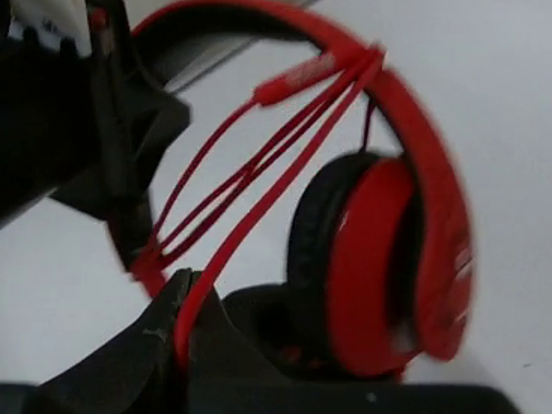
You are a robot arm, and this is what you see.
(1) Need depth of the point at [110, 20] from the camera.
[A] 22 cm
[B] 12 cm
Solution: A
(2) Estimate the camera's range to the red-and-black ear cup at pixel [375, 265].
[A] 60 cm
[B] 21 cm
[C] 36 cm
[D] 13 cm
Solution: B
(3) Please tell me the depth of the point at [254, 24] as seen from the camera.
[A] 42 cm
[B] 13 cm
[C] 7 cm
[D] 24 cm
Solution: D
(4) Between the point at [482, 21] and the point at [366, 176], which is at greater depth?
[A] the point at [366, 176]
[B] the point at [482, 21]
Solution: B
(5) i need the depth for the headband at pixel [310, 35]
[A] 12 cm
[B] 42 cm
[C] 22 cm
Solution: C
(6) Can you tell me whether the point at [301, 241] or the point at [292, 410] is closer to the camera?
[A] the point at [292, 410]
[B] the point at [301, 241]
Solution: A
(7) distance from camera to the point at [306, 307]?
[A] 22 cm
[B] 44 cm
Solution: A
